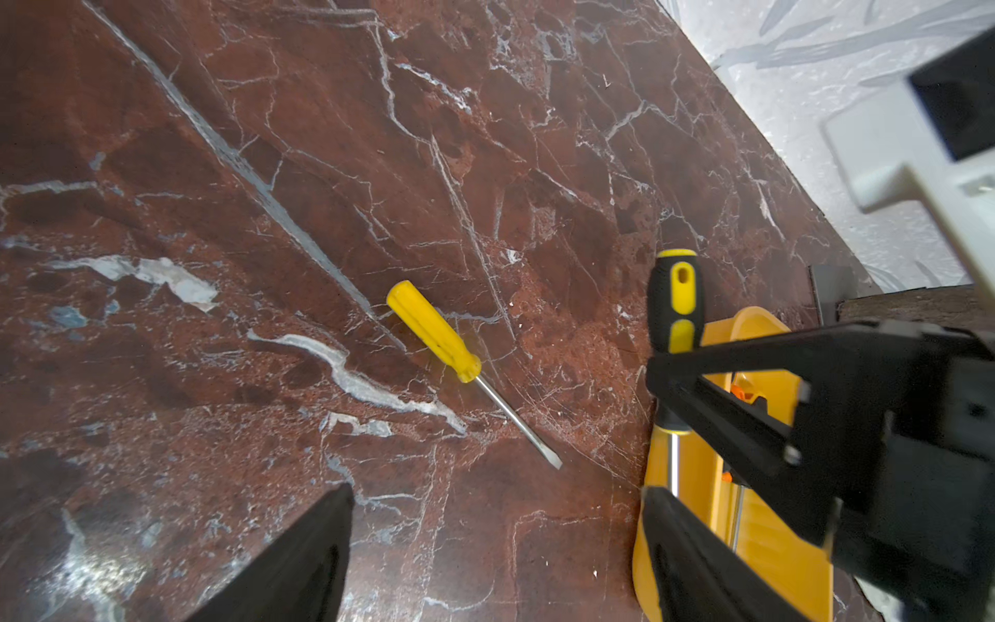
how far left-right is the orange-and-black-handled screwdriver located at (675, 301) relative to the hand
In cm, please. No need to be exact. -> Estimate: 8 cm right.
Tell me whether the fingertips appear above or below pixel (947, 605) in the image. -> In the image, the fingertips are above pixel (947, 605).
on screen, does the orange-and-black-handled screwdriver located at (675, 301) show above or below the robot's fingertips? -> The orange-and-black-handled screwdriver located at (675, 301) appears above the robot's fingertips in the frame.
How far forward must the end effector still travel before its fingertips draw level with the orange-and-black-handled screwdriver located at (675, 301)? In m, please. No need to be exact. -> The orange-and-black-handled screwdriver located at (675, 301): 0.09 m.
